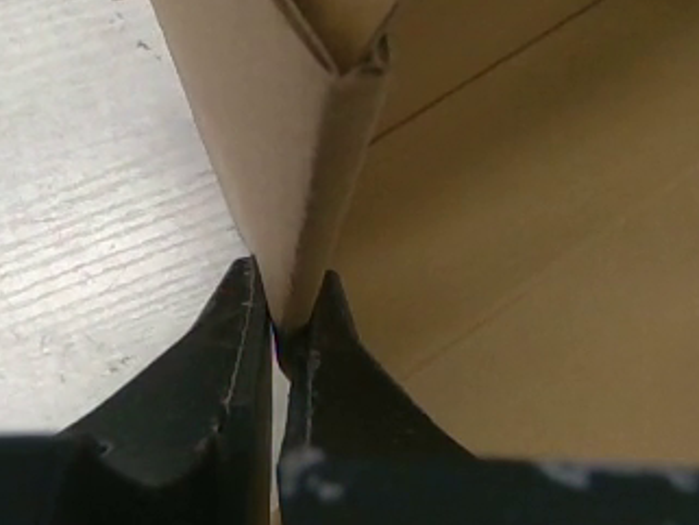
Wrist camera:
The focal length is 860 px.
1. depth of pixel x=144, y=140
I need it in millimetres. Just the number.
245
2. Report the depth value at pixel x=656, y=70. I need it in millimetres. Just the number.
254
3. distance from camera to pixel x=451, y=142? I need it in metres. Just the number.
0.244
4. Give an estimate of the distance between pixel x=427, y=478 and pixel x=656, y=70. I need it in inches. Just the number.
9.7
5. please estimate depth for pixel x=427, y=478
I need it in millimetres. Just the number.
33
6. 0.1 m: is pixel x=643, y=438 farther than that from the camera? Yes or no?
yes
